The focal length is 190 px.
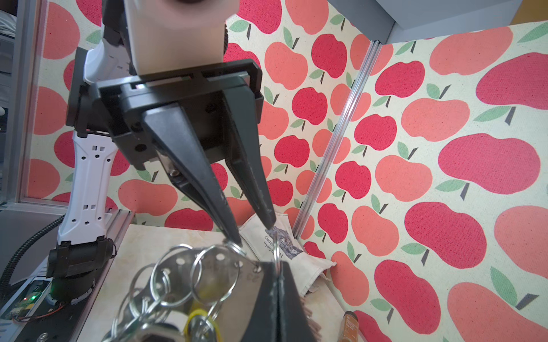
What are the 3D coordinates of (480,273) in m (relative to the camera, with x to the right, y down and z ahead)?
(0.484, 0.247, 0.457)

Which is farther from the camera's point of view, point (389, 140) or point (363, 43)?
point (363, 43)

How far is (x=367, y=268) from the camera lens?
0.68 m

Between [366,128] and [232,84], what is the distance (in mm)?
820

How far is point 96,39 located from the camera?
1.768 feet

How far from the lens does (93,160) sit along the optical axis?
1.160 feet

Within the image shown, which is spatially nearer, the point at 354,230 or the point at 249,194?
the point at 249,194

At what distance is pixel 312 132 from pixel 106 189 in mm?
744

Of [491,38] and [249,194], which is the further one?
[491,38]

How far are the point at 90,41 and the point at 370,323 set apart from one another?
45.77 inches

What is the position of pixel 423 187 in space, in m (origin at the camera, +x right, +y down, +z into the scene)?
(0.456, 0.073, 0.600)

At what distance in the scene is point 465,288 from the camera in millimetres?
471

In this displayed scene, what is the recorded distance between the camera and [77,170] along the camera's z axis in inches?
13.55

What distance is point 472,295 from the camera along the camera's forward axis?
0.46m

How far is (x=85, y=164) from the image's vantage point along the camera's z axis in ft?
1.14

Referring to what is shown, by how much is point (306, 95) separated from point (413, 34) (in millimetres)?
480

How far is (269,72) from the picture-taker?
731mm
